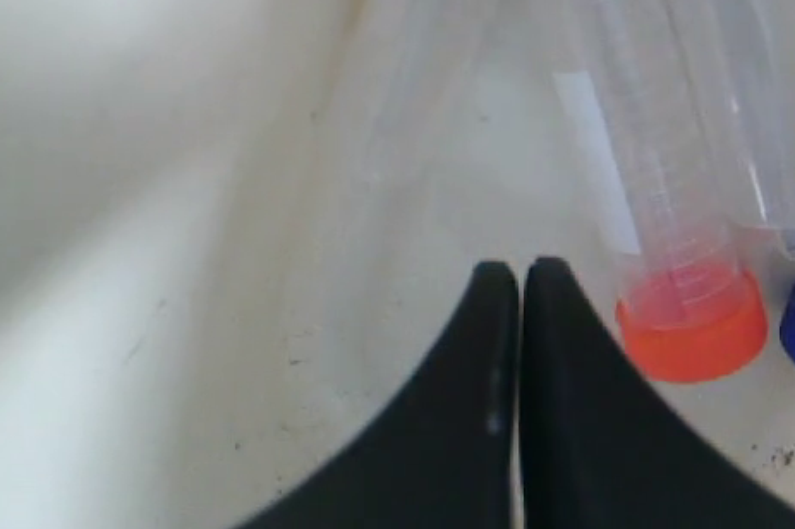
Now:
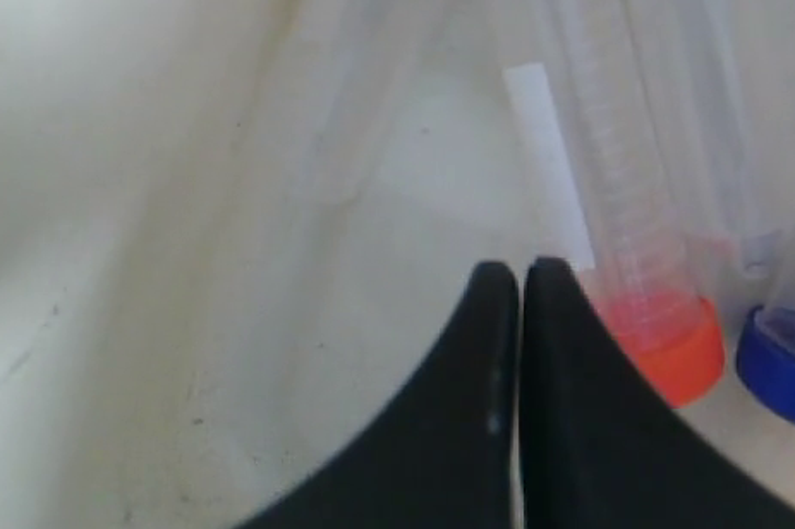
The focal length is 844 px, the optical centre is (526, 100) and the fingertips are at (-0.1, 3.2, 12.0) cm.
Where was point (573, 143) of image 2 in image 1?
[619, 144]
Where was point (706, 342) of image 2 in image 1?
[749, 318]
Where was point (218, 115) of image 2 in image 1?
[295, 110]
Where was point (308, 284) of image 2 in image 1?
[381, 252]
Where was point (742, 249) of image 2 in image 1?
[783, 236]
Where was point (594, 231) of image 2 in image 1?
[640, 221]
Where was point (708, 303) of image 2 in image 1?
[752, 280]
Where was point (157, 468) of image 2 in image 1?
[260, 403]
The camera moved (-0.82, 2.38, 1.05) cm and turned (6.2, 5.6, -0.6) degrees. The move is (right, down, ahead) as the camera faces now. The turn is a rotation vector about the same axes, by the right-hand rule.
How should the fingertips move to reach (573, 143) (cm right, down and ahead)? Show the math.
Match in image 1: (619, 144)
Lens distortion: small
With the camera's turn undone = (619, 144) rotated by (-6.2, -5.6, 0.6) degrees = (536, 237)
Parallax in y = 237 − 143 = 94 px
Pixels from centre = 237 − 100 = 137 px
Depth = (focal length × move down − pixels from centre × move ahead) ÷ parallax = (844 × 2.38 − 137 × 1.05) ÷ 94 = (2008.72 − 143.85) ÷ 94 = 1864.87 ÷ 94 = 19.8 cm
Right of the camera = (x − centre x) × depth ÷ focal length = (573 − 526) × 19.8 ÷ 844 = 1.1 cm
Down from the camera = (y − centre y) × depth ÷ focal length = (143 − 100) × 19.8 ÷ 844 = 1.0 cm
From the fingertips = (right, down, depth) − fingertips = (1.1, 1.0, 19.8) − (-0.1, 3.2, 12.0) = (1.2, -2.2, 7.8) cm
If I closed now, would that point be between the fingertips? no
